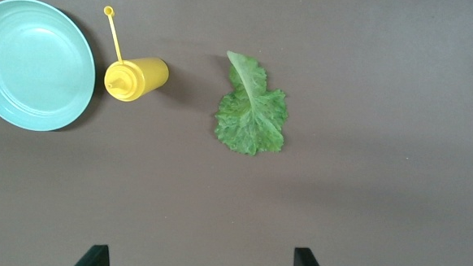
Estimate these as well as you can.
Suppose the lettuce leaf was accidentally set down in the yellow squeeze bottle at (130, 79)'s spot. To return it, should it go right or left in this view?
Right
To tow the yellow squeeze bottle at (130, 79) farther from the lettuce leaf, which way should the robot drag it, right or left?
Left
